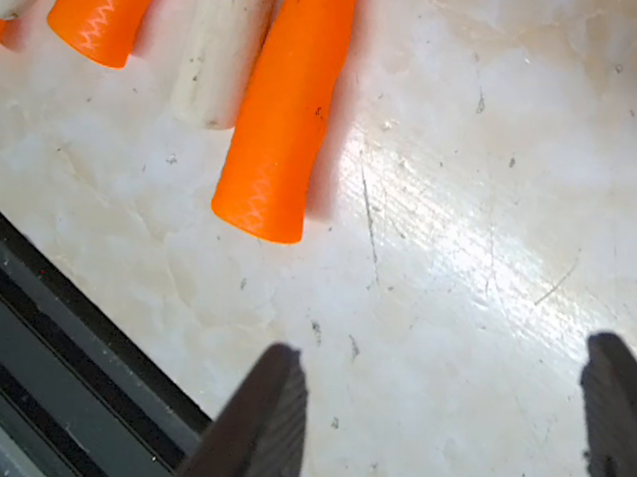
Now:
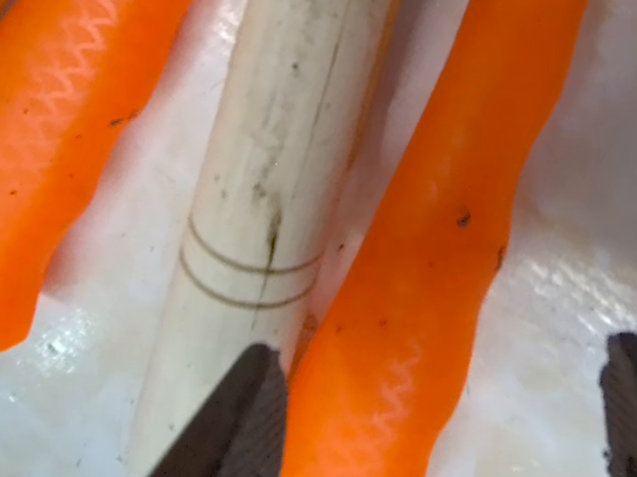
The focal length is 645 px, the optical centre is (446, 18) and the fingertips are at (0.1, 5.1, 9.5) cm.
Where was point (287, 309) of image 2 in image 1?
out of view
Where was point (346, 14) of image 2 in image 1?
out of view
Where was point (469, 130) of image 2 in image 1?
out of view
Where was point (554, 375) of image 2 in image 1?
[403, 62]
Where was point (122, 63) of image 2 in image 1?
out of view
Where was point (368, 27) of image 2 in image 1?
out of view
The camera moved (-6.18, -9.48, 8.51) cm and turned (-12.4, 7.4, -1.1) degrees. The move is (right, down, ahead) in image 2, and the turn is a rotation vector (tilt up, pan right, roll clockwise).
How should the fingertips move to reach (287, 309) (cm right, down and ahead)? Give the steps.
Same point in image 1: out of view, so can't triangulate
Depth ≈ 11.0 cm
Right of the camera ≈ -2.7 cm
Down from the camera ≈ 4.6 cm
Offset = (right, down, depth) - fingertips = (-2.7, 4.6, 11.0) - (0.1, 5.1, 9.5) = (-2.8, -0.5, 1.5) cm
If I closed now, would that point be between the fingertips? maybe
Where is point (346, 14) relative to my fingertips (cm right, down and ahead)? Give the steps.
Same point in image 1: out of view, so can't triangulate
Depth ≈ 9.7 cm
Right of the camera = (x - centre x) · depth / focal length = (346 - 446) · 9.7 / 645 = -1.5 cm
Down from the camera = (y - centre y) · depth / focal length = (14 - 18) · 9.7 / 645 = -0.1 cm
Offset = (right, down, depth) - fingertips = (-1.5, -0.1, 9.7) - (0.1, 5.1, 9.5) = (-1.6, -5.2, 0.2) cm
If I closed now, would that point be between the fingertips? no
